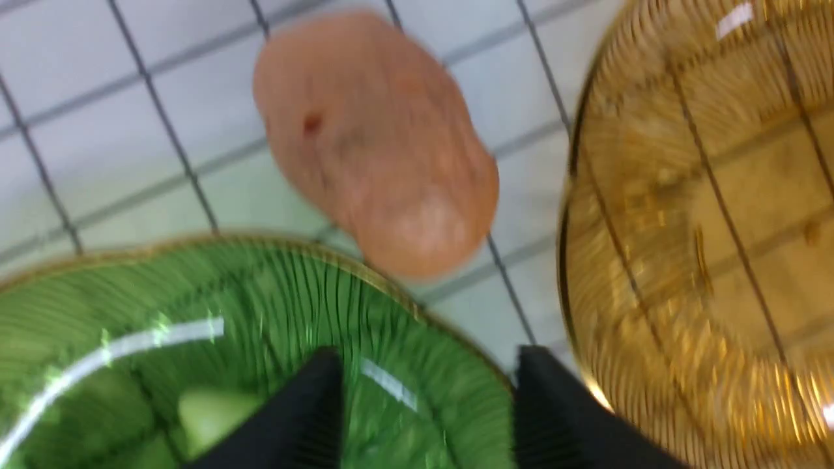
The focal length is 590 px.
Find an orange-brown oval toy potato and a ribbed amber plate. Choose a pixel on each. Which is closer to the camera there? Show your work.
Orange-brown oval toy potato: pixel (380, 154), depth ≈ 16.7 cm
Ribbed amber plate: pixel (696, 241), depth ≈ 24.2 cm
Compare the depths: 16.7 < 24.2
Answer: orange-brown oval toy potato
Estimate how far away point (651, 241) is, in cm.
24.0
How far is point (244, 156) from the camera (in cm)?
21.6
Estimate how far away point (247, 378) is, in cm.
21.9
